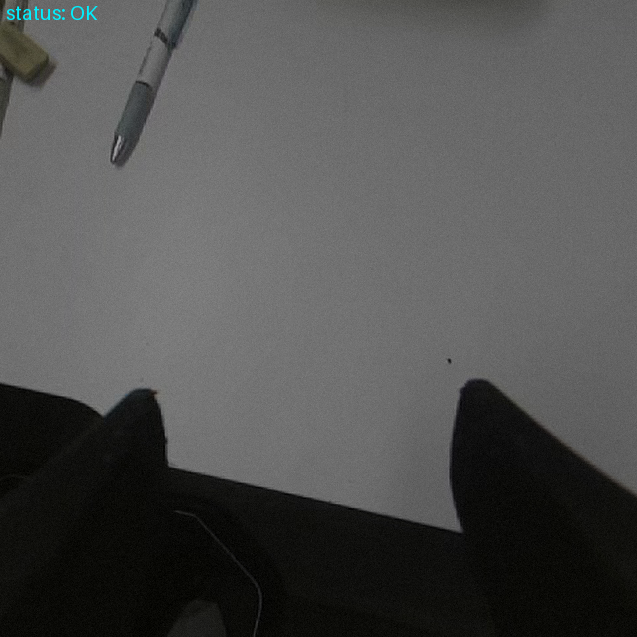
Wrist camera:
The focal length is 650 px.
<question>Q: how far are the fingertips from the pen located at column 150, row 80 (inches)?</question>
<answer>13.5 in</answer>
